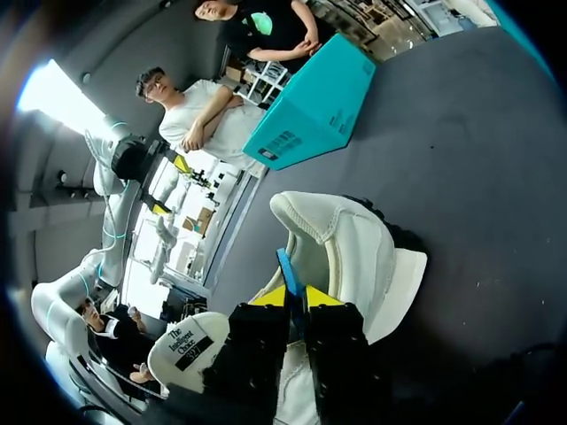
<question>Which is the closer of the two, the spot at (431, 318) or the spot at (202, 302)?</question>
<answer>the spot at (431, 318)</answer>
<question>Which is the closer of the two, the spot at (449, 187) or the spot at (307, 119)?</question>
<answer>the spot at (449, 187)</answer>
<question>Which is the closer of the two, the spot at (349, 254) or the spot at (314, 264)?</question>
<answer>the spot at (349, 254)</answer>
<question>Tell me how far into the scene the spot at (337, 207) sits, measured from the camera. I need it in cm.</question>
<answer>11.4 centimeters</answer>
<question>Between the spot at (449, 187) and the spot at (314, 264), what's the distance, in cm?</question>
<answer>14.1 centimeters</answer>
